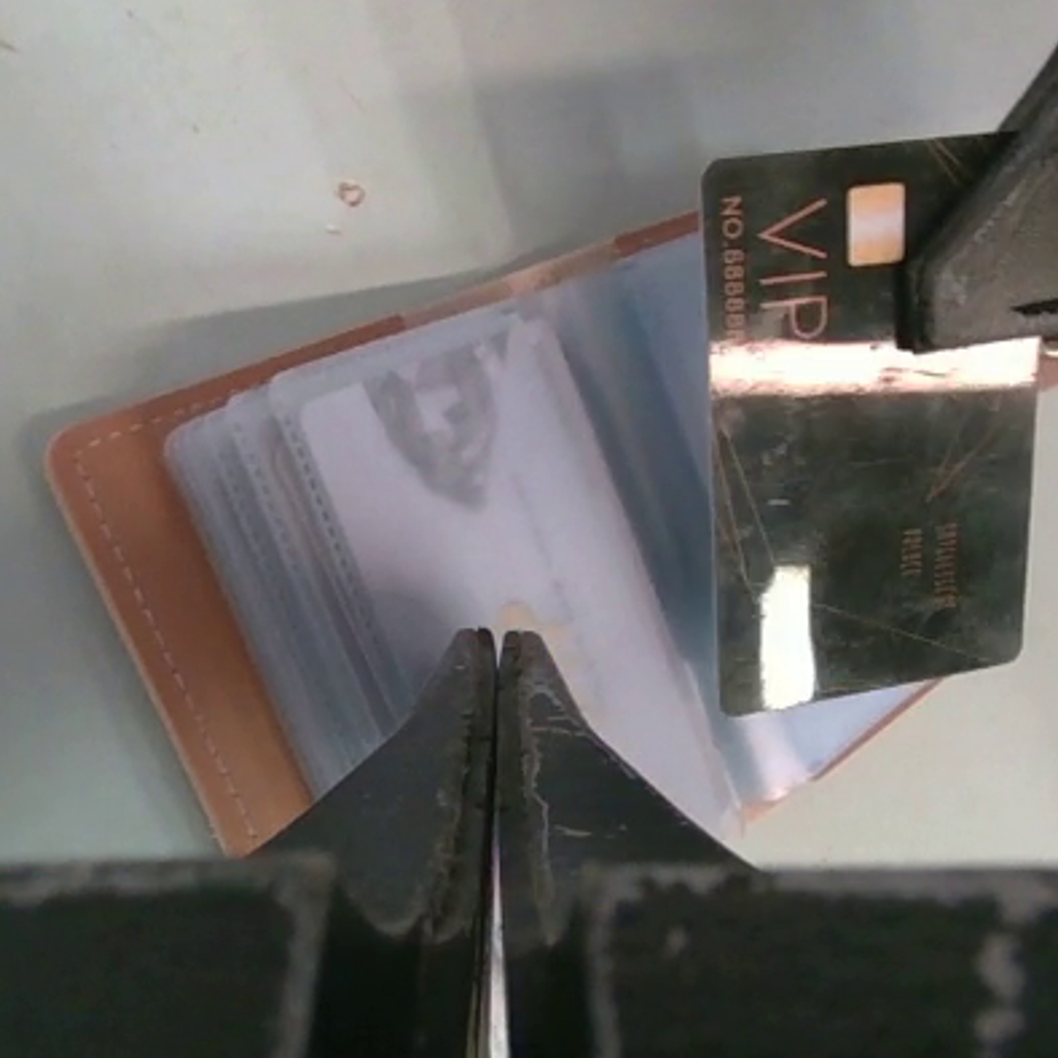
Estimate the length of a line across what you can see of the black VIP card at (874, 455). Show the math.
Real size ≈ 8.2 cm
Endpoints: (864, 150), (883, 686)
Size in the image = √((883 − 864)² + (686 − 150)²) = 536 px
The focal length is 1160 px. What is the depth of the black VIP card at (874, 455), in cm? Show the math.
Distance from the camera = focal length × real size / size in the image = 1160 × 8.2 / 536 = 17.7 cm
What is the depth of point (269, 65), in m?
0.171
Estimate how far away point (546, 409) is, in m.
0.176
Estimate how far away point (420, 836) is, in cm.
8.3
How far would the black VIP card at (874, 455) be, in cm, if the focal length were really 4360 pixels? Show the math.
Distance from the camera = focal length × real size / size in the image = 4360 × 8.2 / 536 = 66.7 cm
